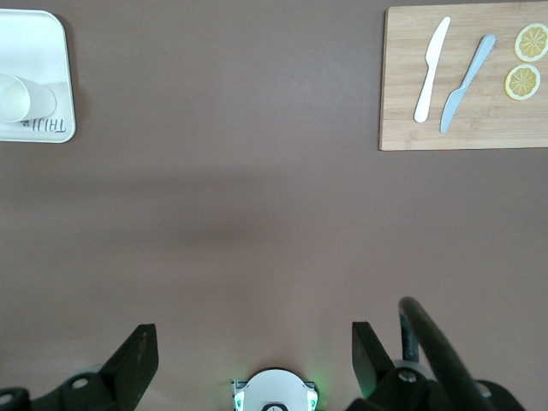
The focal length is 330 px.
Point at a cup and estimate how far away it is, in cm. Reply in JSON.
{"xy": [26, 100], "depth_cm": 55.3}
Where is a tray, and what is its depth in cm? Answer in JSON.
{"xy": [32, 43], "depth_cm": 57.6}
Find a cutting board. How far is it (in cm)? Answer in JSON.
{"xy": [490, 120], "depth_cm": 60.0}
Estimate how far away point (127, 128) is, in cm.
61.5
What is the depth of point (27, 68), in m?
0.587
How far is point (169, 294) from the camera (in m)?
0.698
